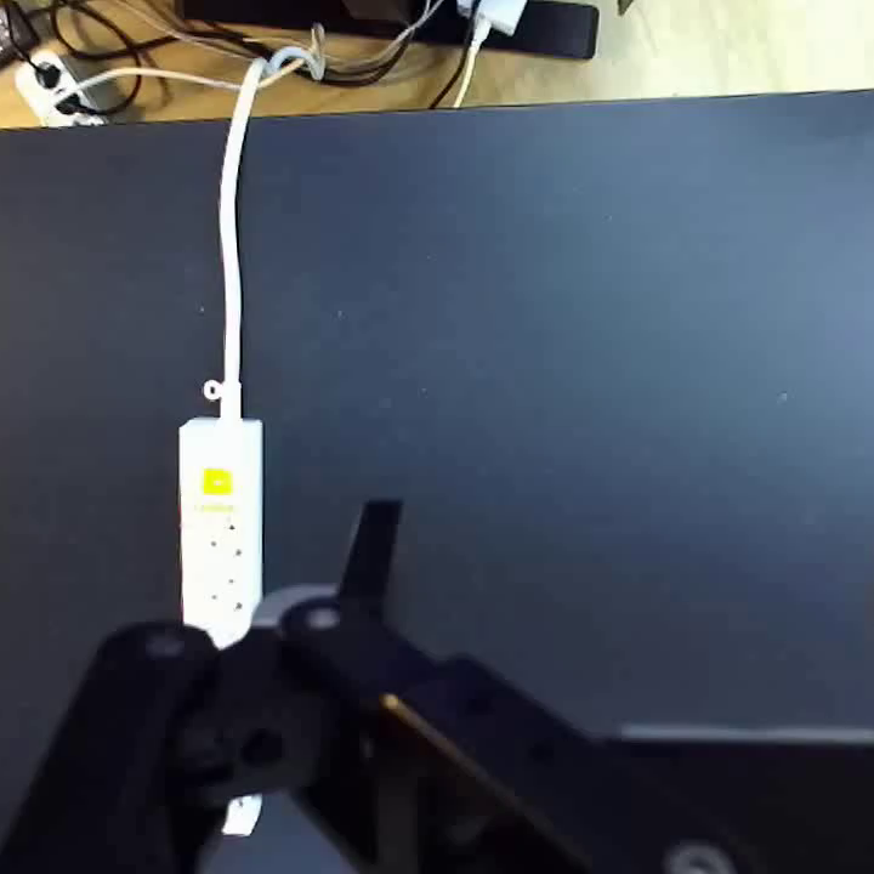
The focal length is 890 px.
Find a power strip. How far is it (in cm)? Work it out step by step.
Pixel: (219, 441)
Endpoints: (181, 532), (262, 531)
Apparent span = √((262 - 181)² + (532 - 531)²) = 81 px
Physical span ≈ 6.0 cm
Depth = focal length · physical span / apparent span = 890 · 6.0 / 81 = 65.9 cm
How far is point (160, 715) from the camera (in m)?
0.095
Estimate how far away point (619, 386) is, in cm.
65.8
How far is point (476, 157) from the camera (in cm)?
62.0
